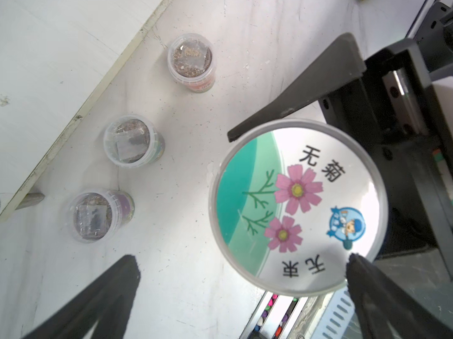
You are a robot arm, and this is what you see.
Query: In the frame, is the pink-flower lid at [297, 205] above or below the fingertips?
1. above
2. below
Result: 1
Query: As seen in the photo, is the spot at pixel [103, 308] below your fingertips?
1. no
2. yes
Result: 2
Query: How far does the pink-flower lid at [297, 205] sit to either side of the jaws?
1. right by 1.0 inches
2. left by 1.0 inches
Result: 1
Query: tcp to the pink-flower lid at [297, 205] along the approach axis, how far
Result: 0.6 inches
